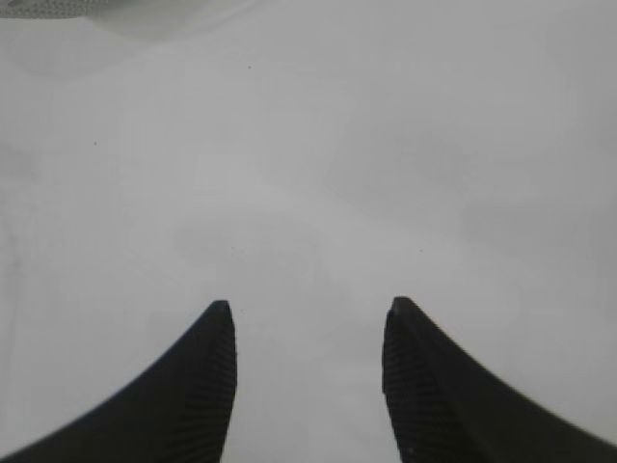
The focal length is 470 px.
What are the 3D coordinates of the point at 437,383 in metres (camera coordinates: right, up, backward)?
(0.021, -0.029, -0.080)

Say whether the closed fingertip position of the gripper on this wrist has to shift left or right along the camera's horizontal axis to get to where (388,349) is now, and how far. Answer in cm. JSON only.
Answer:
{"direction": "right", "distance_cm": 2.0}

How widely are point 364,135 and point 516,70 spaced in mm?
87

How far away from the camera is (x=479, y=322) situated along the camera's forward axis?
28.9 cm

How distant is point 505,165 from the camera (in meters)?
0.266

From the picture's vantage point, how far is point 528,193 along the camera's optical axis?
0.268m

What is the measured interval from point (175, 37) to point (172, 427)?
26.0cm

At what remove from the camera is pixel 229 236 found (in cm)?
30.3

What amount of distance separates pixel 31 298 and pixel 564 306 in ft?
1.154

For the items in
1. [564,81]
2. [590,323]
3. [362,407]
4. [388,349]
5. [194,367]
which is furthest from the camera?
[362,407]

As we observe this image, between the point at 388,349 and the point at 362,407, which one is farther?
the point at 362,407

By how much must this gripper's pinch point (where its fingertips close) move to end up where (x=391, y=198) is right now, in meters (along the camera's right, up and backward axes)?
(0.049, 0.035, -0.160)

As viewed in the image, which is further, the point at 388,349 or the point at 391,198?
the point at 391,198

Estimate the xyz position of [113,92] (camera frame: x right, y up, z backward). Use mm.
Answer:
(-122, 75, -295)

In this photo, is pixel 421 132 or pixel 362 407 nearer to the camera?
pixel 421 132

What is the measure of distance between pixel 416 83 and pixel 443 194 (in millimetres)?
65

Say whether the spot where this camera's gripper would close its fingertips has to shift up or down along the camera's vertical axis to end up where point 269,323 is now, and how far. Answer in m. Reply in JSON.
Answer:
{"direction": "down", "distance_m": 0.047}

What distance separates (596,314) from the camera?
0.277m

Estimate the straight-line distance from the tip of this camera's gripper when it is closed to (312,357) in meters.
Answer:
0.204

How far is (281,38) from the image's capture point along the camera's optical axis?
0.890ft

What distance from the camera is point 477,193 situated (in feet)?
0.893

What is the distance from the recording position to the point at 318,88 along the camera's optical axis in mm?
274

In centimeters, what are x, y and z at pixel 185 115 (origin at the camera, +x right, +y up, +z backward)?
(-7.7, 6.0, -29.1)

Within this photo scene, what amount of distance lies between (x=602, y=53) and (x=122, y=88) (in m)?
0.271

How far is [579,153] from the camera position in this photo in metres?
0.259

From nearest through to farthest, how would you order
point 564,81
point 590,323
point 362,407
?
point 564,81, point 590,323, point 362,407

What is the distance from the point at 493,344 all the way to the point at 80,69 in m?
0.305
